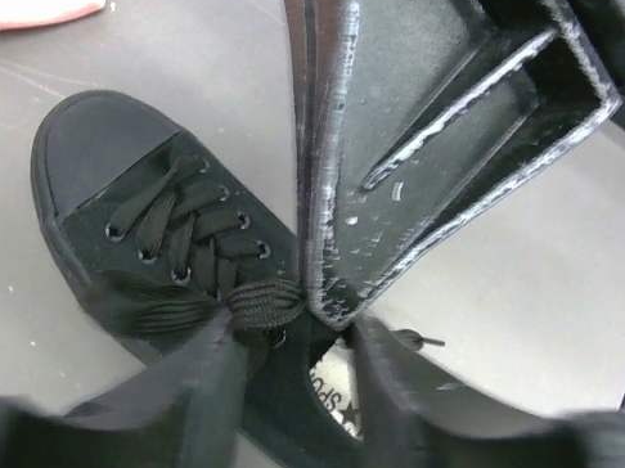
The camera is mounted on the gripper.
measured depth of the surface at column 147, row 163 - 0.21 metres
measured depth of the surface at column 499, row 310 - 0.28 metres
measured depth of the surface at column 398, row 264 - 0.12 metres
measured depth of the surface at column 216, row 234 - 0.20 metres
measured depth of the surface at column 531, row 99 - 0.12 metres
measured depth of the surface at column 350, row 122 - 0.11 metres
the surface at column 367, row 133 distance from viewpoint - 0.11 metres
